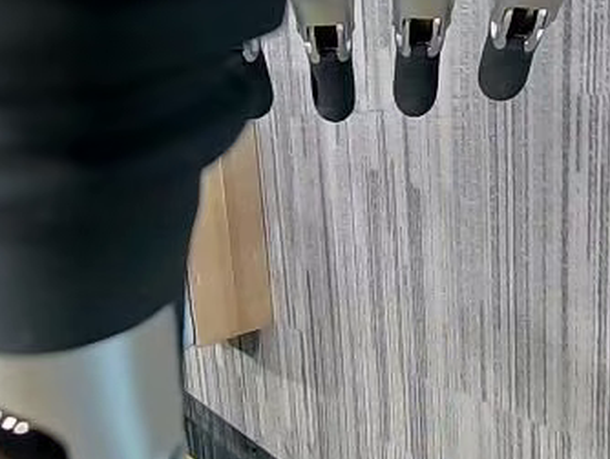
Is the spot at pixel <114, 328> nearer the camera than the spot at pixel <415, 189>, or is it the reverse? the spot at pixel <114, 328>
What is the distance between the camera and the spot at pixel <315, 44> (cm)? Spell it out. sixteen centimetres
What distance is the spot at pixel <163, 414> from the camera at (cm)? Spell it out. eight centimetres
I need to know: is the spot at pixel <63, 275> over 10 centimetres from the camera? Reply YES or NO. NO
